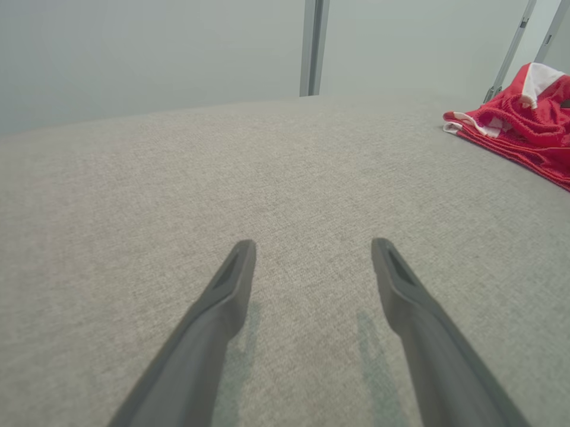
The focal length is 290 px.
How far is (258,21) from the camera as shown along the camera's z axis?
590 millimetres

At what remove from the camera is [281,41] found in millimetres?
636

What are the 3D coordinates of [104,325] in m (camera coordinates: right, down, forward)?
(-0.066, 0.041, 0.115)

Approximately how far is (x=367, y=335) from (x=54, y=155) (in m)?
0.24

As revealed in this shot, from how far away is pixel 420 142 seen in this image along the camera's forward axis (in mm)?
268

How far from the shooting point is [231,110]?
31.8cm

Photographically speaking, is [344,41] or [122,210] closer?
[122,210]

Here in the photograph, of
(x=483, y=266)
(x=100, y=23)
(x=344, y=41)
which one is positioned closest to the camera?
(x=483, y=266)

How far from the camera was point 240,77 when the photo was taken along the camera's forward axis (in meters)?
0.64

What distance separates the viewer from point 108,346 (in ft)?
0.36

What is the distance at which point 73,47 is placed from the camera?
1.579 ft

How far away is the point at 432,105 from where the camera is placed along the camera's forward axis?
15.54 inches

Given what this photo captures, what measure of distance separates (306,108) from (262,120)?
6.8 cm

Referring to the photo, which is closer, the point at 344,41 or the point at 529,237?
the point at 529,237

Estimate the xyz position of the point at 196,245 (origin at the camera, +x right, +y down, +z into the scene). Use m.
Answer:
(-0.042, 0.015, 0.148)

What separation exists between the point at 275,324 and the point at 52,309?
0.279 ft

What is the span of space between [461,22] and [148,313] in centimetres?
109.5

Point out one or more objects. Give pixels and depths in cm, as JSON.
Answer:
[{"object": "upright metal post", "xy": [312, 47], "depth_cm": 68.4}, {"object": "pale wall", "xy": [116, 53], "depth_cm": 51.4}]
